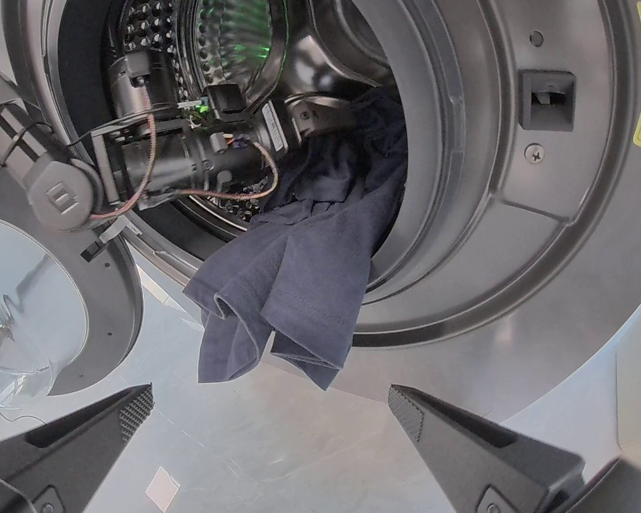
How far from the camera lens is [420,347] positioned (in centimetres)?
21.2

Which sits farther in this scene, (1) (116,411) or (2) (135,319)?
(2) (135,319)

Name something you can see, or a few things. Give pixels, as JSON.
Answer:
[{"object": "draped garment", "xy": [301, 266]}]

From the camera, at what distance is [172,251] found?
0.872 ft

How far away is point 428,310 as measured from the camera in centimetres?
17.6

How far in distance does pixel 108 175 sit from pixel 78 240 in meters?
0.162

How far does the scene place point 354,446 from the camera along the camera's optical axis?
1.259 feet

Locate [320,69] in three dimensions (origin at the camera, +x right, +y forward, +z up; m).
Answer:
(0.011, 0.314, 0.265)

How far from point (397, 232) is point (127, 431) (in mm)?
152

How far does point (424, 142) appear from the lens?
0.305 feet

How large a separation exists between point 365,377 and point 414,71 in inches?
13.65

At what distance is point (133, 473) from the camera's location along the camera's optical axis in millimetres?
380

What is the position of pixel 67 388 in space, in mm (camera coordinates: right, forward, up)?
(-447, 277, -249)

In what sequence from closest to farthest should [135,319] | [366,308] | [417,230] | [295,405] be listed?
[417,230], [366,308], [135,319], [295,405]

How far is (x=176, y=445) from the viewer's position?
43.1 centimetres

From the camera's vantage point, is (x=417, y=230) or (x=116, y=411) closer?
(x=116, y=411)

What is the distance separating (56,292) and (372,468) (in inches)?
21.90

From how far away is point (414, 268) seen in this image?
0.149 m
